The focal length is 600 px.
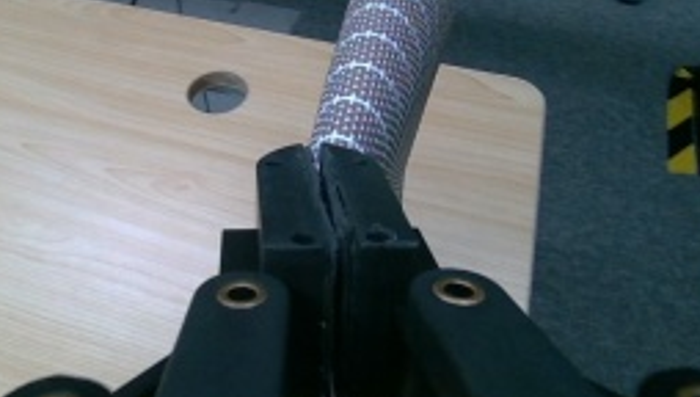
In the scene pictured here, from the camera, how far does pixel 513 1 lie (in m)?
1.606

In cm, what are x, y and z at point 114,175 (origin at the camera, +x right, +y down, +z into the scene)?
(-17.1, -1.6, 41.5)

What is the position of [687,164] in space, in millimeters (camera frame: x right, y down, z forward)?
(670, -74, 1312)

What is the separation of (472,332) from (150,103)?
0.438 metres

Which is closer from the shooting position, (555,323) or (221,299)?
(221,299)

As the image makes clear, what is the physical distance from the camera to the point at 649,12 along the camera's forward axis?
63.15 inches

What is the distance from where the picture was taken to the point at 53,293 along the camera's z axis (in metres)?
0.359

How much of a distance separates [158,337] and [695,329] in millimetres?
1020

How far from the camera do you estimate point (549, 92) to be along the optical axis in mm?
1417

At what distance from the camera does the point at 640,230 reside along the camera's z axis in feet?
3.975

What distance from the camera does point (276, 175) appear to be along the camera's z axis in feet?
0.321

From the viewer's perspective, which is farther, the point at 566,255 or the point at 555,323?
the point at 566,255

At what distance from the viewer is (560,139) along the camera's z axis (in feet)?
4.373

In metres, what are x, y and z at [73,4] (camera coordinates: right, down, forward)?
(-0.264, -0.185, 0.528)

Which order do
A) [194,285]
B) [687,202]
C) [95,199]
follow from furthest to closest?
1. [687,202]
2. [95,199]
3. [194,285]

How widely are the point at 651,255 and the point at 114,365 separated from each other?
1079 millimetres

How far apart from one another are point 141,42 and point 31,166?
15.3cm

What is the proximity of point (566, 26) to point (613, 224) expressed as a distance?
1.936 feet

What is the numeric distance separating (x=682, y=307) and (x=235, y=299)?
120.9cm

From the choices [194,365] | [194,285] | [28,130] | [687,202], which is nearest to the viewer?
[194,365]

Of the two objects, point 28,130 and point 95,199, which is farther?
point 28,130

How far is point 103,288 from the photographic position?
0.364 m

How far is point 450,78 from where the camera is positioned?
495 mm
